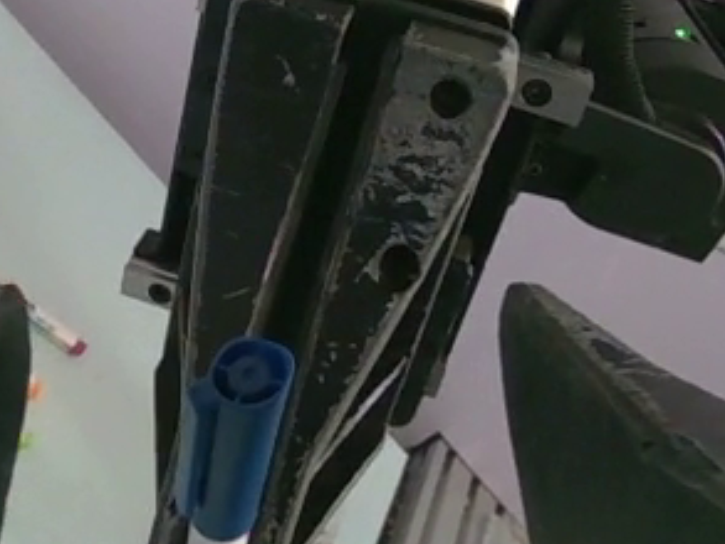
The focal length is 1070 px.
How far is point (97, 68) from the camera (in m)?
0.839
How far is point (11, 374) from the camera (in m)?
0.136
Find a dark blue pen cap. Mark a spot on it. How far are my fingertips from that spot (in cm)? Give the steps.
Where the fingertips would meet: at (264, 304), depth ≈ 14.9 cm
Dark blue pen cap: at (241, 396), depth ≈ 14.9 cm
Ahead = object depth - fingertip depth = 14.9 - 14.9 = 0.0 cm
Right of the fingertips ≈ -0.3 cm
Down from the fingertips ≈ 1.3 cm
Distance = sqrt(ahead^2 + right^2 + down^2) = sqrt(0.0^2 + (-0.3)^2 + 1.3^2) = 1.3 cm
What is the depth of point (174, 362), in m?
0.241
